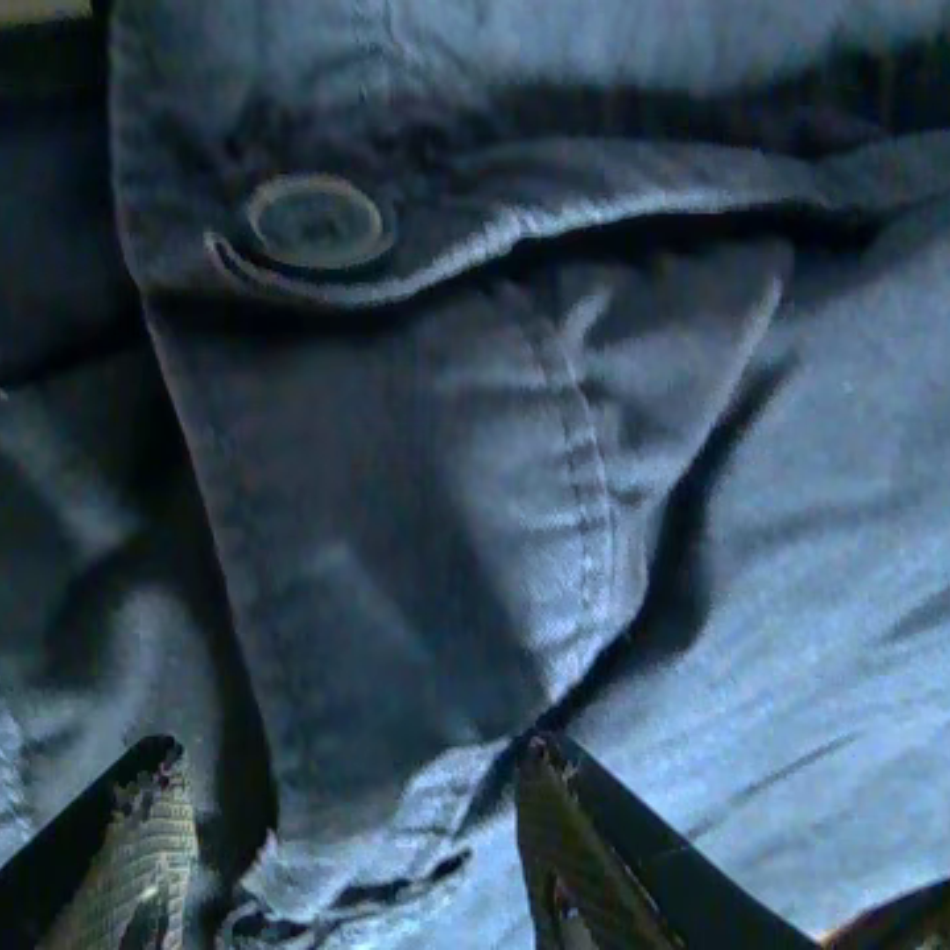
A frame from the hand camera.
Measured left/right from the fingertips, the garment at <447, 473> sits 11 millimeters to the right.
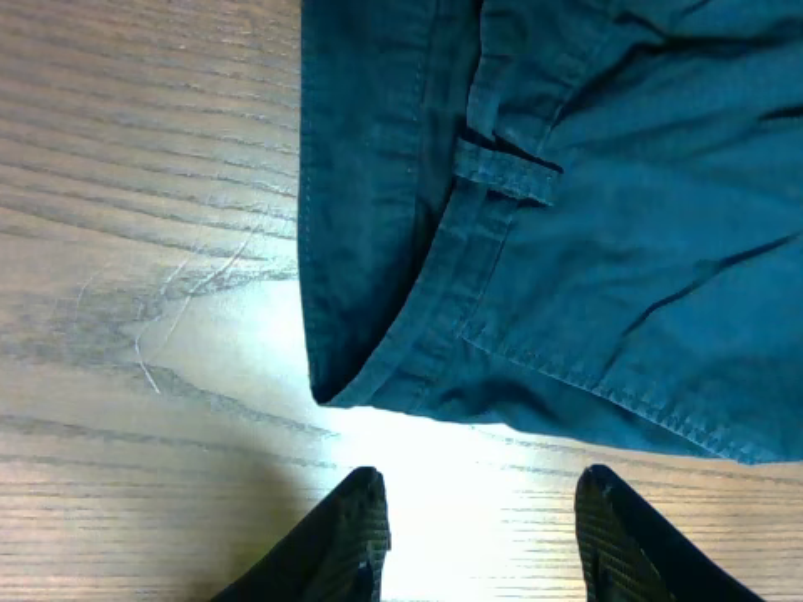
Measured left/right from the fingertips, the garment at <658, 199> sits 63 millimeters to the right.
